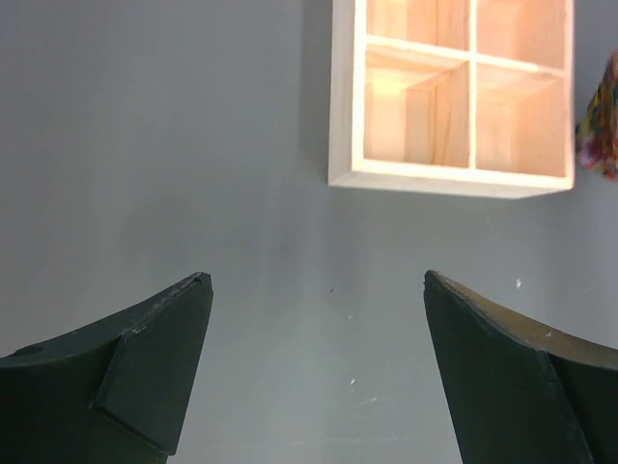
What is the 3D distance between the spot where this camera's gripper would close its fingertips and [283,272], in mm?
109

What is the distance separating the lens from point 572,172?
25.1 cm

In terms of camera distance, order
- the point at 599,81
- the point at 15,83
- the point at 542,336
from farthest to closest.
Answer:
the point at 599,81 → the point at 15,83 → the point at 542,336

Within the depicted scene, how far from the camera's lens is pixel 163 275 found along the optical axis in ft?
0.781

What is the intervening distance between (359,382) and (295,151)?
0.552ft

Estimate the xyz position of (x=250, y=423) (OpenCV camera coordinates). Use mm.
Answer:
(-42, 126, 248)

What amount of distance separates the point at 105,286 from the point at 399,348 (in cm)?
20.2

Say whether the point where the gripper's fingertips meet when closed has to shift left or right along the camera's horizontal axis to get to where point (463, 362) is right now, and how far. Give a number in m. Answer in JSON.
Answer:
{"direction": "right", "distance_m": 0.042}

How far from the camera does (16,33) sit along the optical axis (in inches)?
8.79

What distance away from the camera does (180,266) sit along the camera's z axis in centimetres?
24.1

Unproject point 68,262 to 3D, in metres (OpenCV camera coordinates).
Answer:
(-0.149, 0.018, 0.226)

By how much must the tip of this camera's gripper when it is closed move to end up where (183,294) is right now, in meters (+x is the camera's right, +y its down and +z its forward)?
(-0.043, 0.001, -0.028)

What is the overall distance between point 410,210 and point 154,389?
0.222 metres

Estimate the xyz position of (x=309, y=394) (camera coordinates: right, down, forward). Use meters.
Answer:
(-0.003, 0.111, 0.258)

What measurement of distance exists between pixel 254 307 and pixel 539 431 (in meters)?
0.198

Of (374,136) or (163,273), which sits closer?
(163,273)

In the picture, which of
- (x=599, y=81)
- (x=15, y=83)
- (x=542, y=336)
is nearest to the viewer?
(x=542, y=336)

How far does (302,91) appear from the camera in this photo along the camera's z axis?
0.264 m

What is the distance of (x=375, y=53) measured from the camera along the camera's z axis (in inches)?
9.60

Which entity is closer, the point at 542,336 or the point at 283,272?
the point at 542,336

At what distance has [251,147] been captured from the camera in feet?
0.833

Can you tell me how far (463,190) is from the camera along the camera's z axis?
275 mm

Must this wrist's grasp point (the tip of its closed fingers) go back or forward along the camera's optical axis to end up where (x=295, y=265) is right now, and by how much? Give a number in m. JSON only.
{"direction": "forward", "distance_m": 0.109}

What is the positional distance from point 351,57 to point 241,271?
0.150 meters

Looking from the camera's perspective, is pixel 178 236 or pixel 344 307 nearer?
pixel 178 236

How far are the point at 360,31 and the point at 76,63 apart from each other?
0.573ft

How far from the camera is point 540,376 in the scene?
0.231 ft
